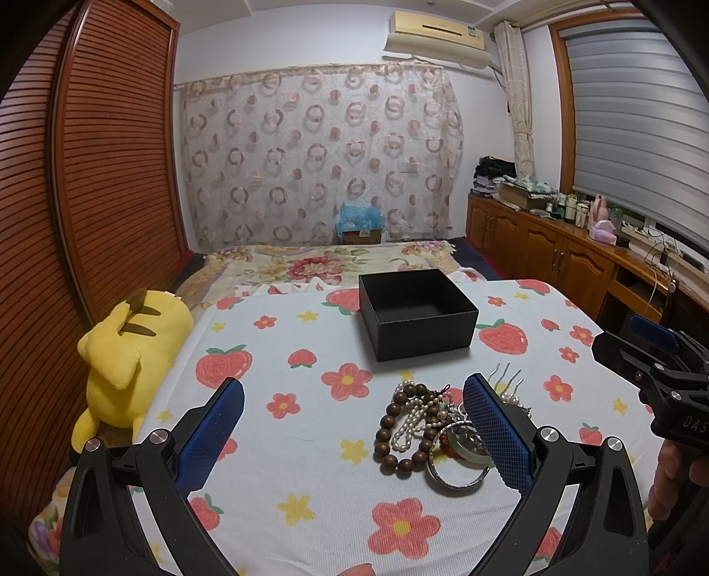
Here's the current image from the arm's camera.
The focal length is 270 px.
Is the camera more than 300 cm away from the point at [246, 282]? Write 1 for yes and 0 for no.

0

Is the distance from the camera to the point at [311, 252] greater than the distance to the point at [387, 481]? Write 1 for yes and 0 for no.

1

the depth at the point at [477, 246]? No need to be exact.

218 cm

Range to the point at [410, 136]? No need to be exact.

187 cm

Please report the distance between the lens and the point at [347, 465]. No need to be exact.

21 cm

